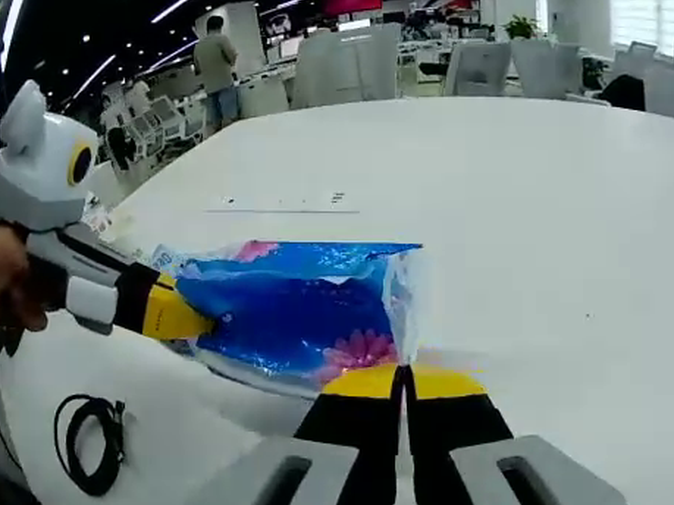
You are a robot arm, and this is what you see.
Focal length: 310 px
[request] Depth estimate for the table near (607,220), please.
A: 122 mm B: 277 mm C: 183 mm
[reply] B
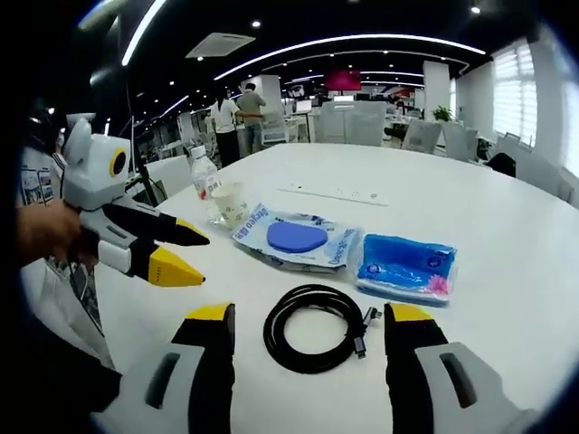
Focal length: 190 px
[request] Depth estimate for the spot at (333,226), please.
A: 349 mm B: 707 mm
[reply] A
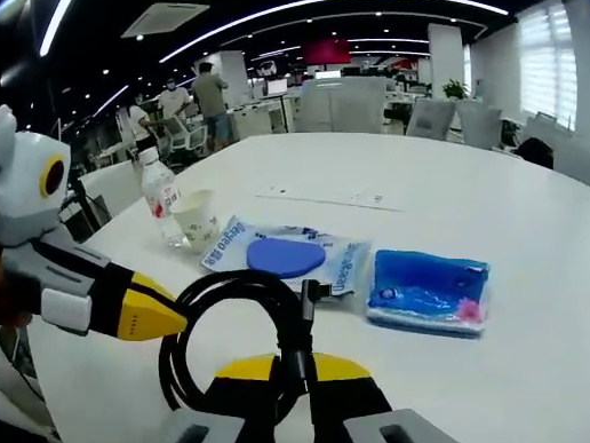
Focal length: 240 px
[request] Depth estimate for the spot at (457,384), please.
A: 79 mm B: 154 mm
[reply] B
